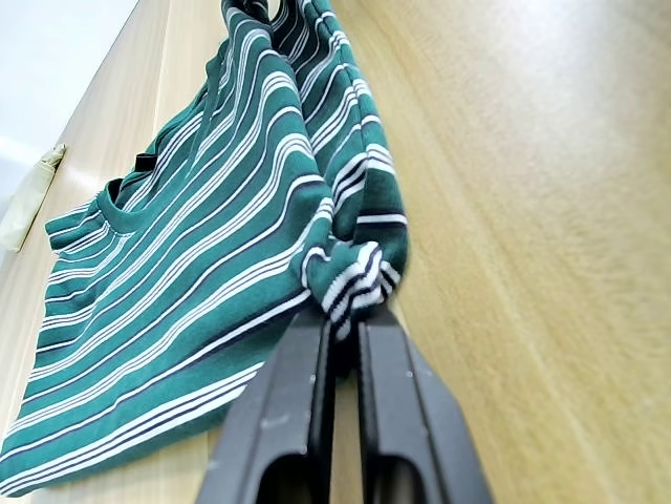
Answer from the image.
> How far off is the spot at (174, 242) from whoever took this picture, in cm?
18.9cm
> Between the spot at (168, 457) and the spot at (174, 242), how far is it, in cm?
11.6cm
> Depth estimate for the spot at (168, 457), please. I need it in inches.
4.9in
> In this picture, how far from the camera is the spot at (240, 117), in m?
0.185m
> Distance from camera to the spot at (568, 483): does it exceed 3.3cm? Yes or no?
yes
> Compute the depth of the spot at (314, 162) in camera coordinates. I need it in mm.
123mm
